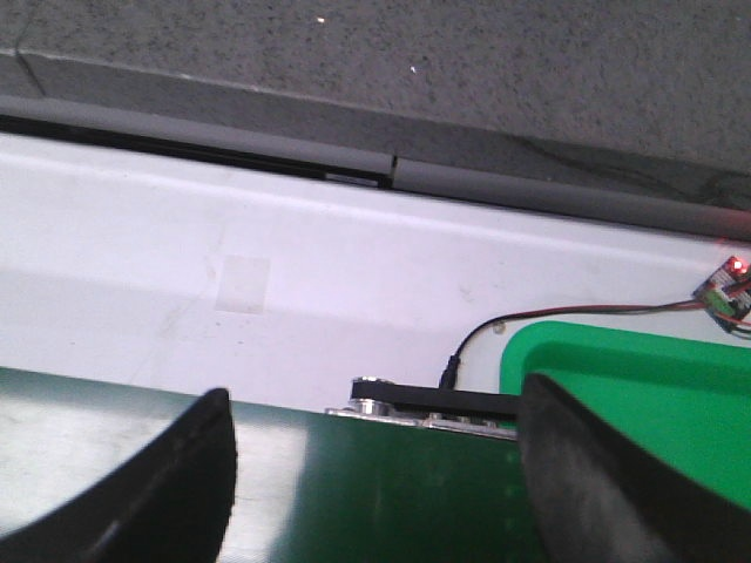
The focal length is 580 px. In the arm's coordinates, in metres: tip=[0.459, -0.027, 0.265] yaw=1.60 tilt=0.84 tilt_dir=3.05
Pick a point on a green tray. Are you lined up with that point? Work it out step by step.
Green tray: at (674, 393)
Spot straight below the gripper: (342, 500)
Offset right in the image ≈ 0.215 m
Offset up in the image ≈ 0.073 m
Image right, in the arm's axes = (cos(yaw), sin(yaw)) = (cos(1.60), sin(1.60)) = (-0.029, 1.000)
Image up, in the arm's axes = (-sin(yaw), cos(yaw)) = (-1.000, -0.029)
Move = offset right × image right + offset up × image up = 0.215 × (-0.029, 1.000) + 0.073 × (-1.000, -0.029) = (-0.079, 0.213) m
Goal = tip + move = (0.459, -0.027) + (-0.079, 0.213) = (0.380, 0.186) m
Distance to move = √((-0.079)² + 0.213²) = 0.227 m
Lined up (within 0.02 m)? 0.227 ≥ 0.02, so no
